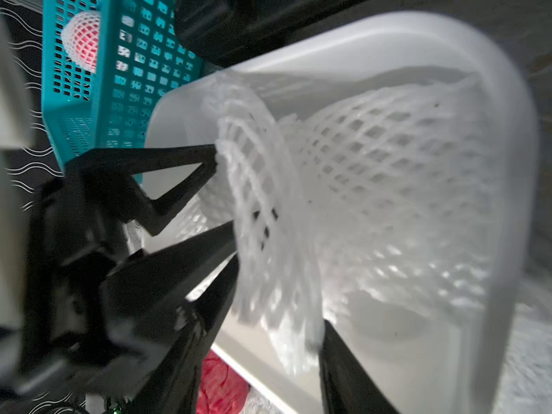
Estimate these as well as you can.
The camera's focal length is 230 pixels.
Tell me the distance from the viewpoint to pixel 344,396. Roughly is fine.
6 centimeters
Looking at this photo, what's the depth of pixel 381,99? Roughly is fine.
9 centimeters
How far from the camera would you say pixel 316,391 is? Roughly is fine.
12 centimeters
